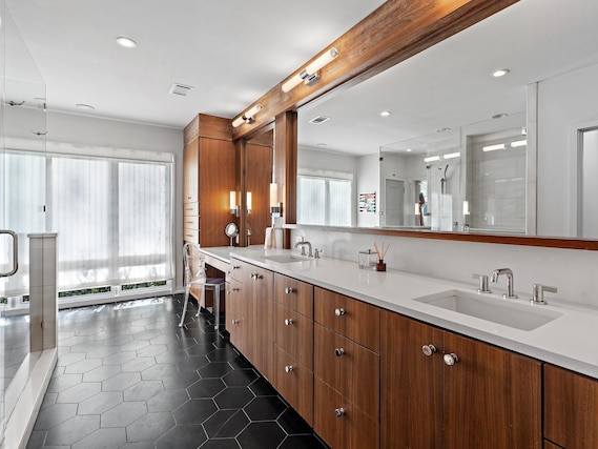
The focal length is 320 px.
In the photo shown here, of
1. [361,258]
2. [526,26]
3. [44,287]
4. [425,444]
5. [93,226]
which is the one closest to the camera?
[425,444]

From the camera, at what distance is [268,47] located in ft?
8.41

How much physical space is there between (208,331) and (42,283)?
1.56m

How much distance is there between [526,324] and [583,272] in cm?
30

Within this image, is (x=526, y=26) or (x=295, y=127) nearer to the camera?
(x=526, y=26)

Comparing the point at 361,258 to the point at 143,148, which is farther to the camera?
the point at 143,148

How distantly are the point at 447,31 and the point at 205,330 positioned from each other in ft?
11.1

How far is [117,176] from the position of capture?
467 centimetres

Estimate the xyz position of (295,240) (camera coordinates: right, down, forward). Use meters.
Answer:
(-0.03, 0.16, 3.28)

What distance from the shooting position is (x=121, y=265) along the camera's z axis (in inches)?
185

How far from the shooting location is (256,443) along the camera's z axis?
5.76 ft

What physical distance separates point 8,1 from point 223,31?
131 cm

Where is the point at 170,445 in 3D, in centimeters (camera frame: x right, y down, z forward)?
(-69, 119, 176)

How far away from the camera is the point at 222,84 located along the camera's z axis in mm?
3333

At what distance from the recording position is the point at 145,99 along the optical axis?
3.84 metres

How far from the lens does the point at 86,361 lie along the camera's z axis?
9.18ft

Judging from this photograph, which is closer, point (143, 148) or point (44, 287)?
point (44, 287)

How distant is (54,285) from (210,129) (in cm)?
254

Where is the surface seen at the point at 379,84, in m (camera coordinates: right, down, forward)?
(0.57, -0.98, 2.22)

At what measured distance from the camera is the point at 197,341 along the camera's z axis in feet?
10.5

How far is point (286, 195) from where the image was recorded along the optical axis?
10.7 ft

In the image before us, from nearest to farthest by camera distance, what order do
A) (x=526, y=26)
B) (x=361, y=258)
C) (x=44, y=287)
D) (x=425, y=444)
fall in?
1. (x=425, y=444)
2. (x=526, y=26)
3. (x=361, y=258)
4. (x=44, y=287)

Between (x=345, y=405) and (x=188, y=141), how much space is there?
4.38 meters
